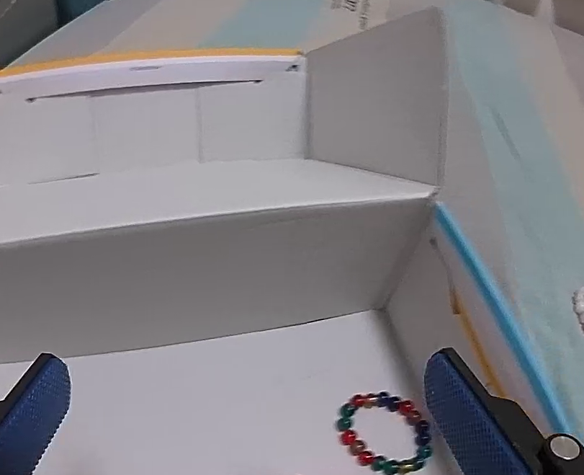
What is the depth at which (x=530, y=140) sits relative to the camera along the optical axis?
0.592 meters

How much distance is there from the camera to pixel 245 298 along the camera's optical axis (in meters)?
0.283

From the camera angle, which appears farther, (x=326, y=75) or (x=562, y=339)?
(x=326, y=75)

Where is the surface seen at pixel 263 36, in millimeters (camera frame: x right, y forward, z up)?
(-43, 694, 340)

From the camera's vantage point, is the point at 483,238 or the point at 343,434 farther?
the point at 483,238

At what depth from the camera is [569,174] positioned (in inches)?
21.71

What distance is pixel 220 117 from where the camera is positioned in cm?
43.3

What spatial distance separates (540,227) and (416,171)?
0.264 m

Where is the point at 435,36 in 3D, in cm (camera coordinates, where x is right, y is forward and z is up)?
(9.3, 25.0, 12.6)

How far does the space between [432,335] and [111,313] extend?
0.208 metres

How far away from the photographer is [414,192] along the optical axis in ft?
0.866

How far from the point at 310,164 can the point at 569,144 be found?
495mm

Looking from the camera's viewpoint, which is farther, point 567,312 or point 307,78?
point 307,78

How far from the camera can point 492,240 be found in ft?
1.389

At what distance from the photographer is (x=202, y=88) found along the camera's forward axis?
419 millimetres

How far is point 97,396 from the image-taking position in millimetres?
262

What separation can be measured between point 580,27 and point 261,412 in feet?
4.452

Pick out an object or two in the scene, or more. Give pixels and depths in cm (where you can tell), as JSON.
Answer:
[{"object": "white box", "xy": [178, 226], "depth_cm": 22.2}, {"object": "many-colored bracelet", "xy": [384, 435]}]
